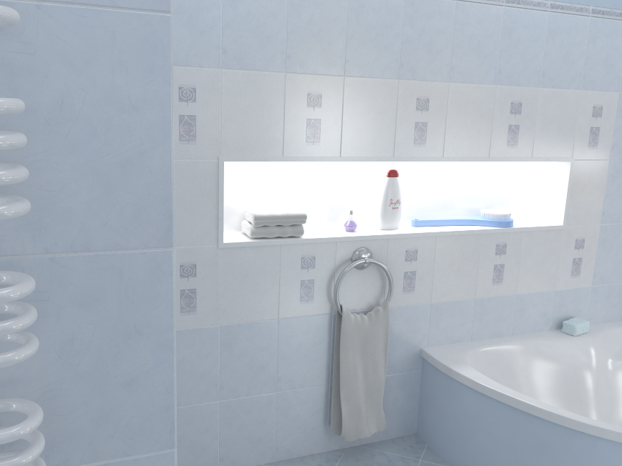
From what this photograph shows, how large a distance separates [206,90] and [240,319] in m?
0.91

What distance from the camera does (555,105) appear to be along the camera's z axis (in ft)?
9.90

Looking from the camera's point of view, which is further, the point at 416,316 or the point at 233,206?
the point at 416,316

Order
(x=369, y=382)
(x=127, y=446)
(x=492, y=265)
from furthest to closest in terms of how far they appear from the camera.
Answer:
(x=492, y=265) → (x=369, y=382) → (x=127, y=446)

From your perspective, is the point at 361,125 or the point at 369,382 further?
the point at 369,382

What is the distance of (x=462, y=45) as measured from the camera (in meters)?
2.75

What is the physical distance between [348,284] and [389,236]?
0.27 m

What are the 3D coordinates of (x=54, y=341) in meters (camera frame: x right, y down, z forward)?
(-0.37, 0.16, 0.91)

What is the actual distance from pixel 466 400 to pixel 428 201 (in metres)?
0.95

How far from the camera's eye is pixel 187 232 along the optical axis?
2.43m

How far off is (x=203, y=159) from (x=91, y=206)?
1527 millimetres

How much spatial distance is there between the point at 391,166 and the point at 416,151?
0.21 metres

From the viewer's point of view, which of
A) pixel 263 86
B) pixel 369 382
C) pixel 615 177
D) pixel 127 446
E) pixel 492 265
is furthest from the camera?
pixel 615 177

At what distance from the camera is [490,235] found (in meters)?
3.02

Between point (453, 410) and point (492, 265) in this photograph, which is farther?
point (492, 265)

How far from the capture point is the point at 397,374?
9.71 feet

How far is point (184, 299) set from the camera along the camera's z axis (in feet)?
8.11

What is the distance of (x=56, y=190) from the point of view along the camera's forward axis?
0.87 m

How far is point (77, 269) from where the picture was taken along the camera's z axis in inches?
35.4

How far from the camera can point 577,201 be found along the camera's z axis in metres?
3.20

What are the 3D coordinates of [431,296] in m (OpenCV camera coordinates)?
(0.56, 0.29, 2.95)

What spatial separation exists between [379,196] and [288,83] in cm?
76

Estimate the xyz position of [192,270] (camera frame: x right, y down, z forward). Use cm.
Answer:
(-46, 15, 246)
